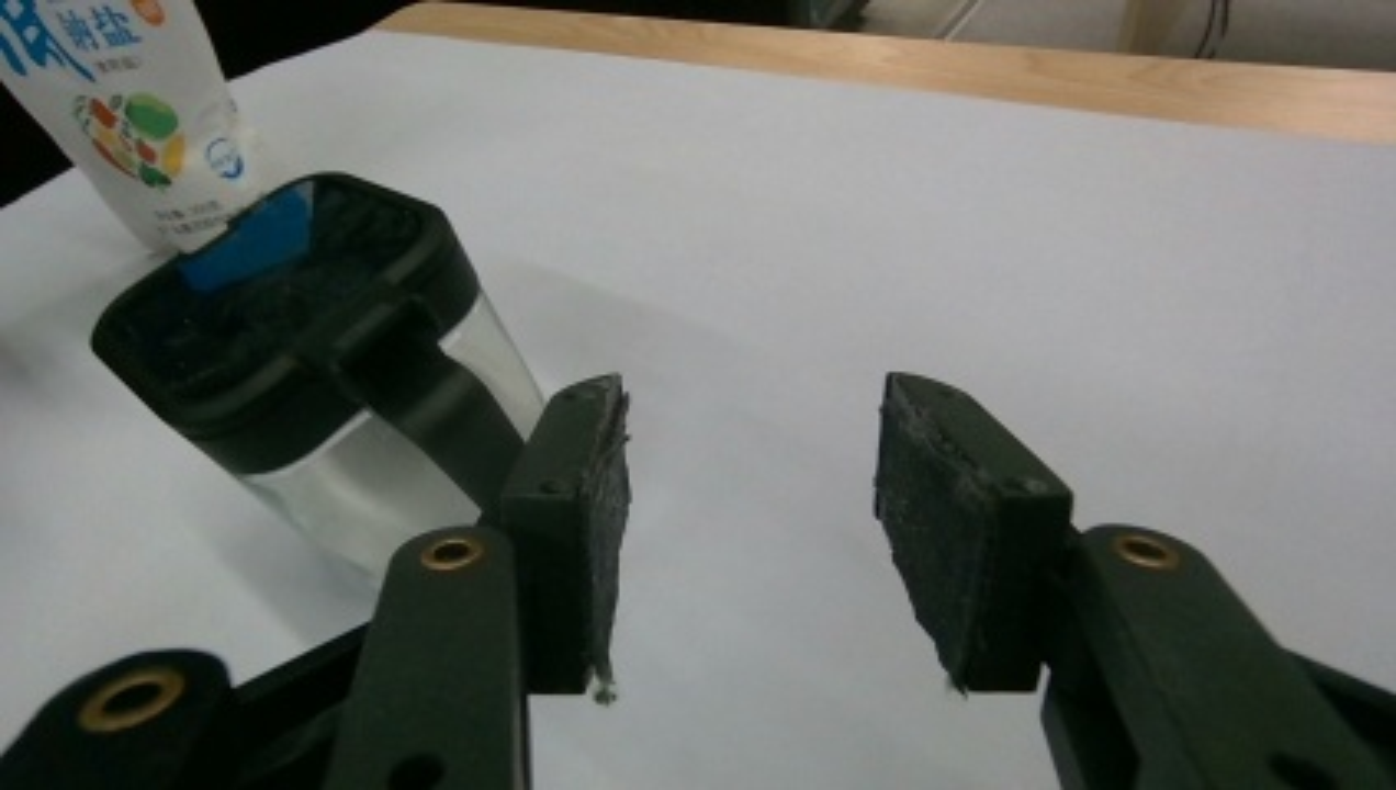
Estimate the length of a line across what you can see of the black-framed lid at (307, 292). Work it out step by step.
Real span ≈ 7.1 cm
Edges: (164, 420), (413, 199)
Span in the image = √((413 - 164)² + (420 - 199)²) = 333 px
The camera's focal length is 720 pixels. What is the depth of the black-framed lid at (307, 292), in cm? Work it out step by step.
Distance from the camera = focal length × real span / span in the image = 720 × 7.1 / 333 = 15.4 cm
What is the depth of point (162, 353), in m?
0.154
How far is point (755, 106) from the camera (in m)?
0.345
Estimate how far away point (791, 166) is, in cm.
30.6
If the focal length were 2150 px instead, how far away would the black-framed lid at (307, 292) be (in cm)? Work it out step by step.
Distance from the camera = focal length × real span / span in the image = 2150 × 7.1 / 333 = 45.8 cm
